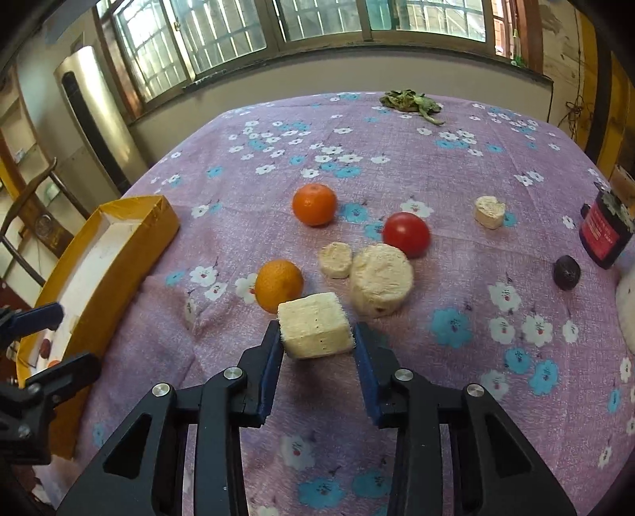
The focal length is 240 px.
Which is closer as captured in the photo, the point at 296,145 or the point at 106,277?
the point at 106,277

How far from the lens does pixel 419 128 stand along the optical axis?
11.16 inches

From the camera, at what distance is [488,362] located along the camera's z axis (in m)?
0.104

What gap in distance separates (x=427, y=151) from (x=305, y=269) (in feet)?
0.678

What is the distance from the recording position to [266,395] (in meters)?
0.074

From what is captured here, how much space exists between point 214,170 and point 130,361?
0.272 meters

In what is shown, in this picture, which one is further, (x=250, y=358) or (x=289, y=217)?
(x=289, y=217)

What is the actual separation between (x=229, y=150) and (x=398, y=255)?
33.5 centimetres

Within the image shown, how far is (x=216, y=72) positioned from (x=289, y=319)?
1.641 meters

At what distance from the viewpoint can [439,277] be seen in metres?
0.144

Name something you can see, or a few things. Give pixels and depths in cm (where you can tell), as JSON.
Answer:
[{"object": "cream foam block", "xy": [315, 325], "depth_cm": 11.1}, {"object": "dark plum", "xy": [566, 271]}, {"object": "red-labelled dark jar", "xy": [605, 230]}, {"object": "small cream round", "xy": [336, 260], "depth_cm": 15.1}, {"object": "large cream round", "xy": [380, 280], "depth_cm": 12.1}, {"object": "red tomato", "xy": [406, 233], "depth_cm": 14.3}]

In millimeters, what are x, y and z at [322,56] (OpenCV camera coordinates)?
(33, -962, 818)

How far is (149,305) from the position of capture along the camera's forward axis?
0.179 meters

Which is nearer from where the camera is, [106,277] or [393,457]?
[393,457]

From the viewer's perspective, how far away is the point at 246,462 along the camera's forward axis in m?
0.095

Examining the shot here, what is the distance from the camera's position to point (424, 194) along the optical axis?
0.642ft

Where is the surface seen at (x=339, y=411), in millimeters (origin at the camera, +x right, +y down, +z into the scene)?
(12, 75, 108)

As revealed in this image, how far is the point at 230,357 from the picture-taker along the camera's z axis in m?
0.137
